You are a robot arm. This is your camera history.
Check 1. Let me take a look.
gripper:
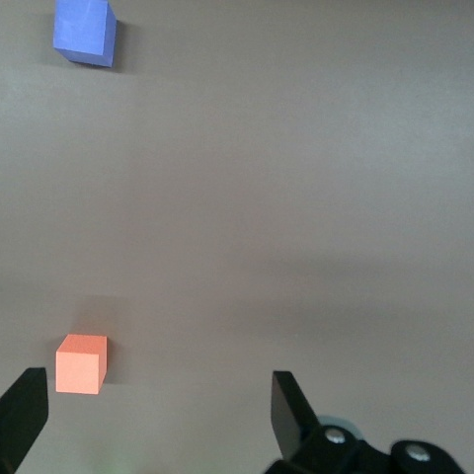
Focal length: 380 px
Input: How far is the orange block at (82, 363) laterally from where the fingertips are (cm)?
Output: 13.5 centimeters to the left
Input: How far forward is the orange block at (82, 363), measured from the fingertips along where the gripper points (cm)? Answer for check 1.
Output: 35.9 centimeters
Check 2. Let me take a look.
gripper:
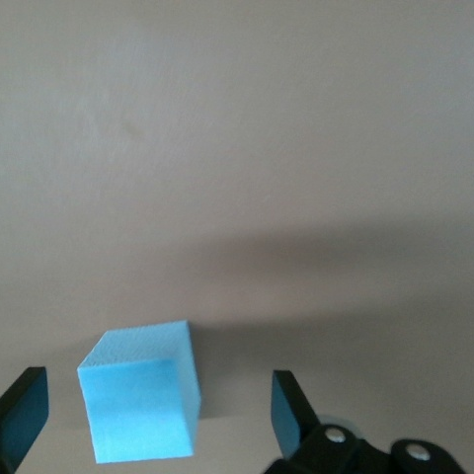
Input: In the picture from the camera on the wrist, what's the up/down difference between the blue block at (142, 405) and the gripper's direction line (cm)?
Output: 3.8 centimeters down
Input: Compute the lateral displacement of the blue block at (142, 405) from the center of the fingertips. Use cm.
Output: 1.4 centimeters to the left
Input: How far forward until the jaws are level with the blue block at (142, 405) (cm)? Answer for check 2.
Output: 4.4 centimeters
